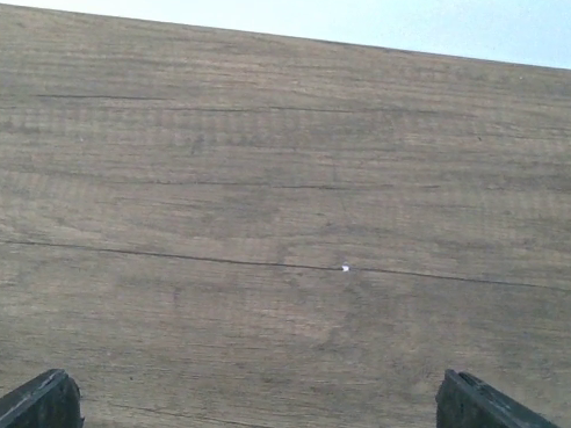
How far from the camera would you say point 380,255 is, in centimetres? 25.4 cm from the camera.
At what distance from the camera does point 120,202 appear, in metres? Somewhere near 0.246 m.
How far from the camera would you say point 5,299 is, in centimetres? About 21.3 cm from the camera.
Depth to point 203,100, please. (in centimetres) Maybe 28.5 cm.
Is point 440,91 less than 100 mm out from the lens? No.
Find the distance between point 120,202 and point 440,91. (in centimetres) ~22.1 cm
